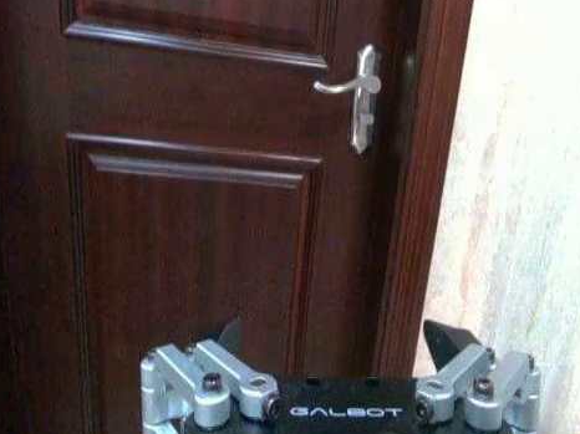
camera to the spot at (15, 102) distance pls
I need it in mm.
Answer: 732 millimetres
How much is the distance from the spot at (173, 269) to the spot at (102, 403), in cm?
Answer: 28.9 centimetres
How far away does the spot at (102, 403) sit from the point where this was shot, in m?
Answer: 0.903 metres
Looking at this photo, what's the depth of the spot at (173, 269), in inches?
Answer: 32.4 inches
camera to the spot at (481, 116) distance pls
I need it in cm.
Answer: 66.9 centimetres
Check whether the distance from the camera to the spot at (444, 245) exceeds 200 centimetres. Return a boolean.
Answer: false
